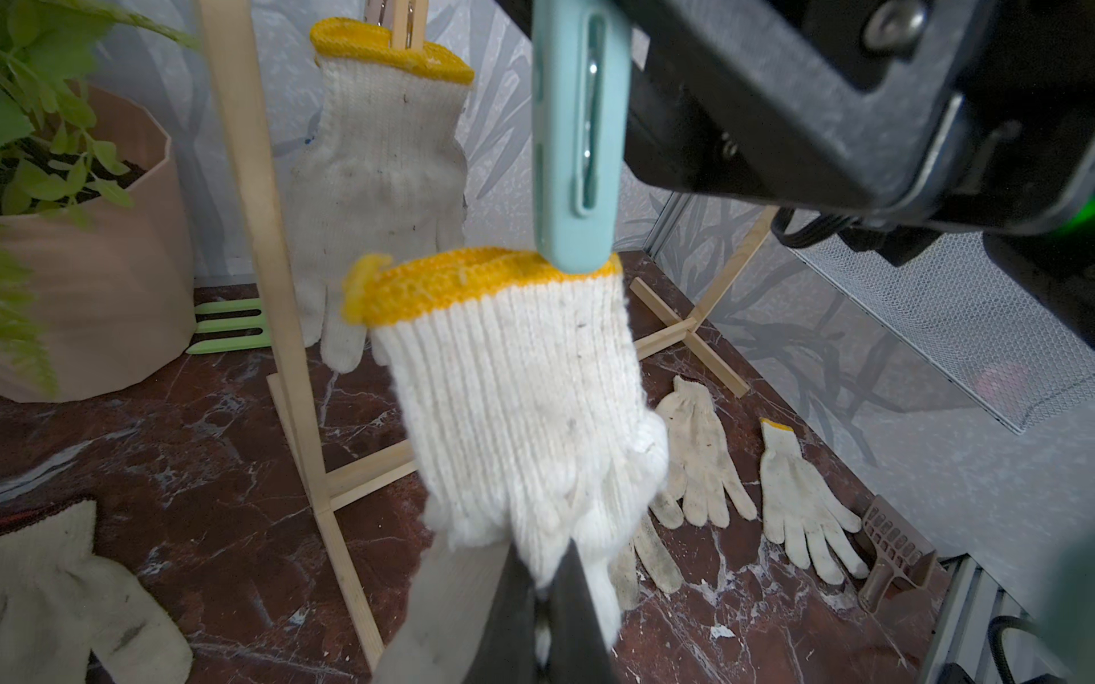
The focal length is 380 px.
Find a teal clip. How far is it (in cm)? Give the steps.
Location: (578, 135)
Endpoints: (533, 137), (624, 137)
Span in pixels = 624 - 533 = 91 px
Real span ≈ 1.6 cm
Distance from the camera = focal length × real span / span in pixels = 380 × 1.6 / 91 = 6.7 cm
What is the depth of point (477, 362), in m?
0.08
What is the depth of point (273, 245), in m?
0.16
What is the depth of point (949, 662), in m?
0.45
